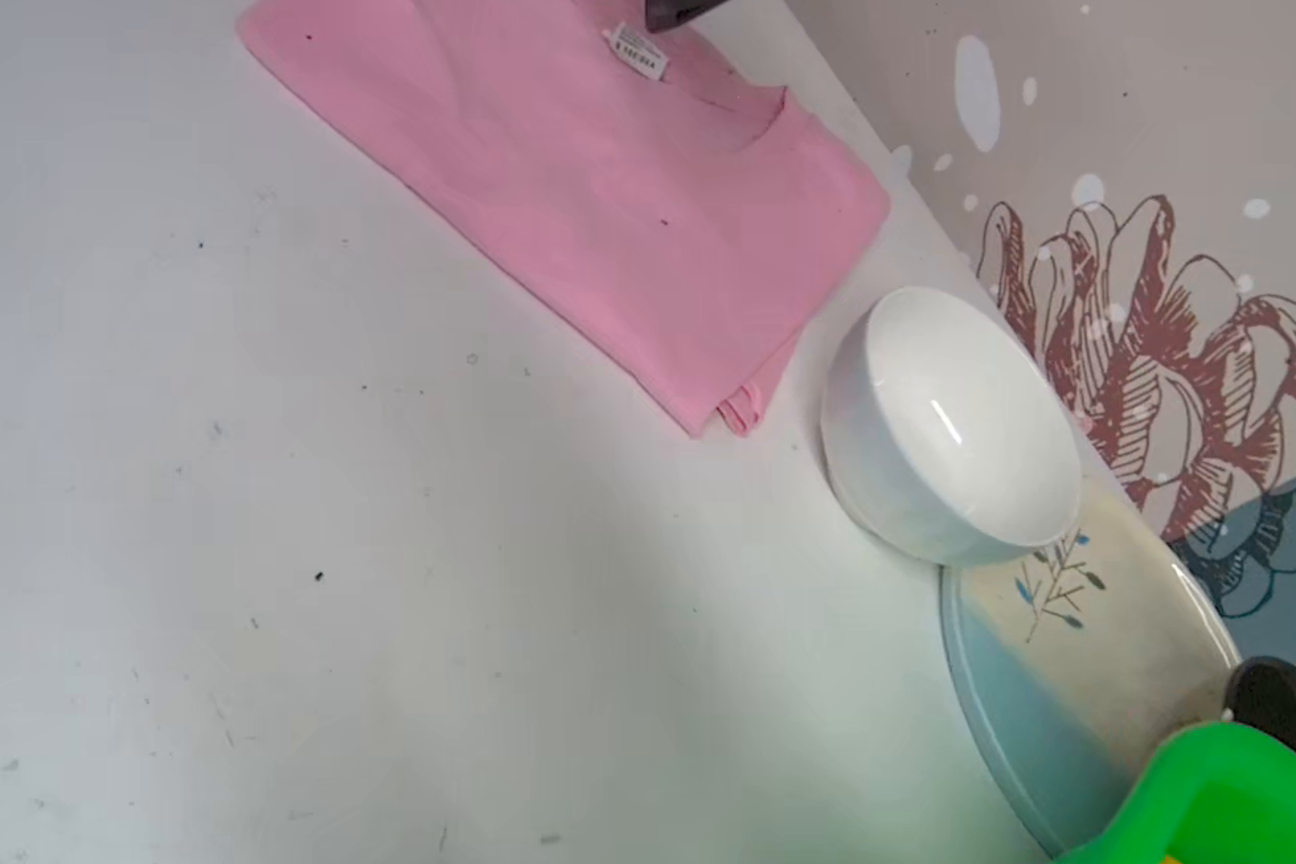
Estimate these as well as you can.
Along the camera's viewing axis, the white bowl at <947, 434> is 417 millimetres out.
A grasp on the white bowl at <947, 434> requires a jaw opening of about 120 millimetres.
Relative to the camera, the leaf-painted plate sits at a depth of 431 millimetres.
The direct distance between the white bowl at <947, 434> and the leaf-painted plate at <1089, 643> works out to 121 millimetres.
